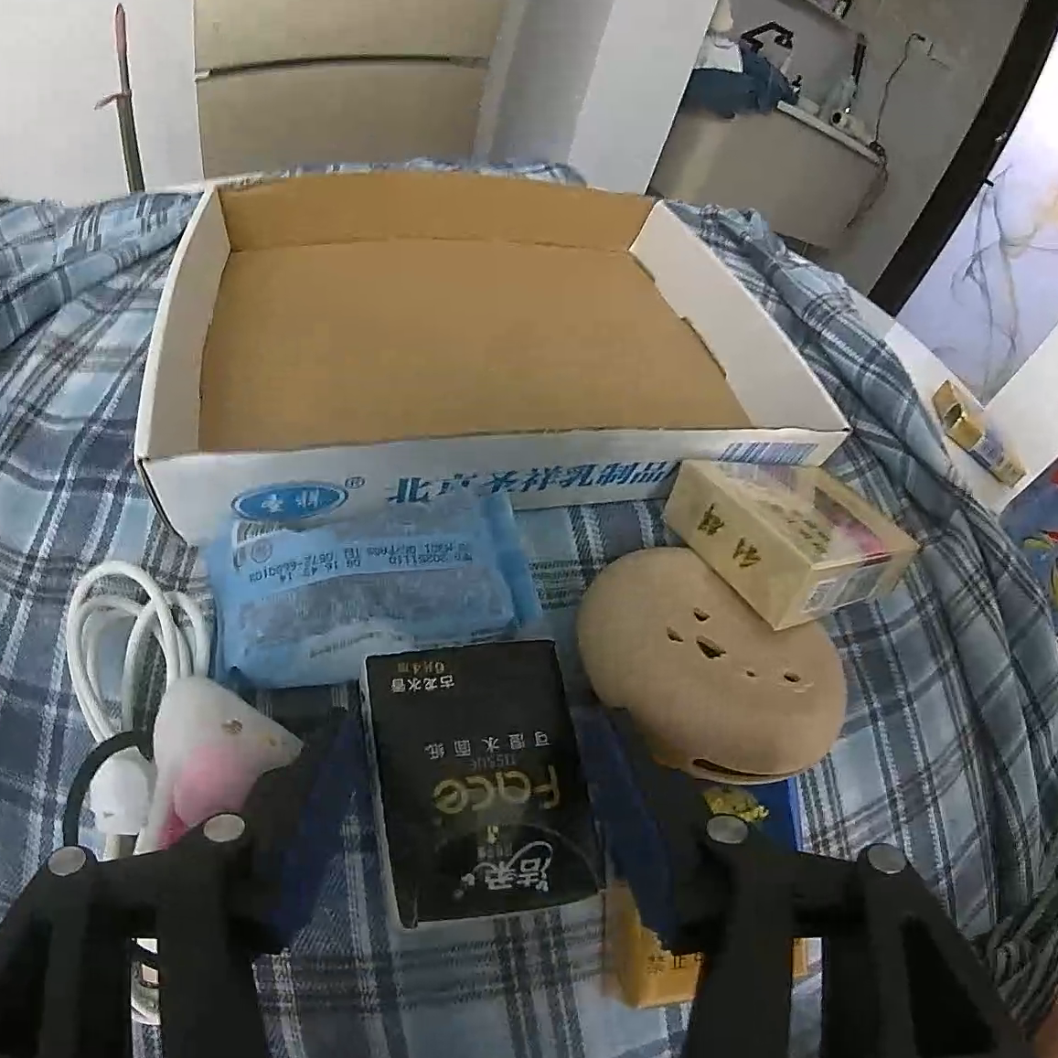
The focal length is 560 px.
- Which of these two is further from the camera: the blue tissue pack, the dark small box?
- the blue tissue pack
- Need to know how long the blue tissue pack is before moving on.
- ~8.0 centimeters
